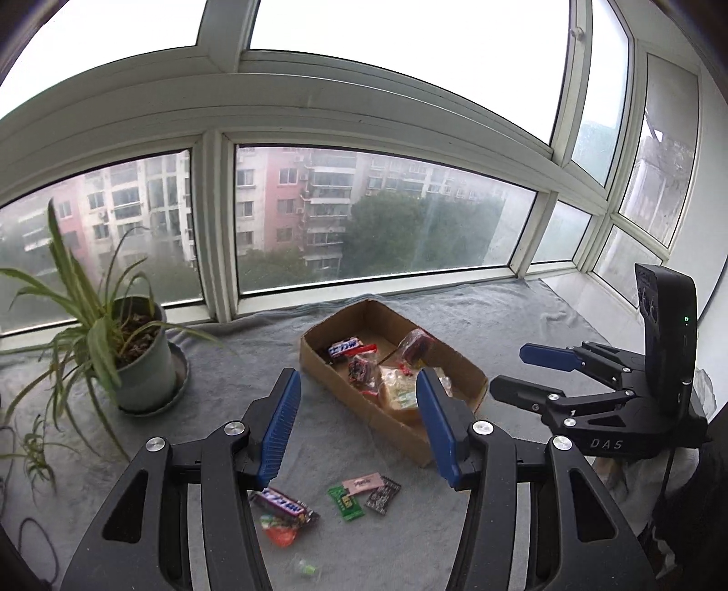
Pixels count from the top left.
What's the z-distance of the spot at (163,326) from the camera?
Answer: roughly 11.3in
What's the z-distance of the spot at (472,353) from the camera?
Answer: roughly 20.2in
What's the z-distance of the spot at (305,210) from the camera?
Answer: roughly 18.3in
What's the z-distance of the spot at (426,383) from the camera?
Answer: roughly 4.2in
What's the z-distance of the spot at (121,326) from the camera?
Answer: roughly 11.1in
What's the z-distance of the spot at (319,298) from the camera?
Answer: roughly 21.7in
